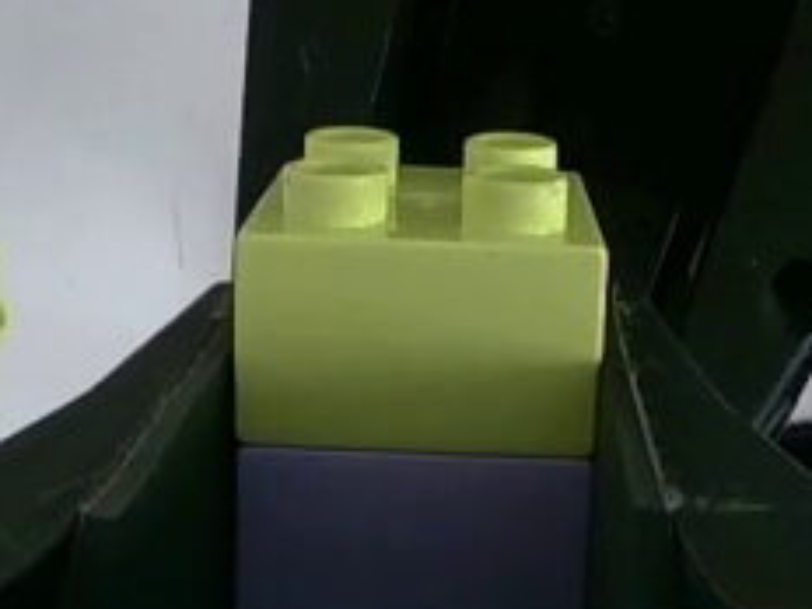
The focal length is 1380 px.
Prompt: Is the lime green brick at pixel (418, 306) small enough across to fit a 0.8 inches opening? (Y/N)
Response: N

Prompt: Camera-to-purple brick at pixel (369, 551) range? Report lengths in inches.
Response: approximately 4.7 inches

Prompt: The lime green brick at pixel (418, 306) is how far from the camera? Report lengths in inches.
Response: approximately 4.6 inches

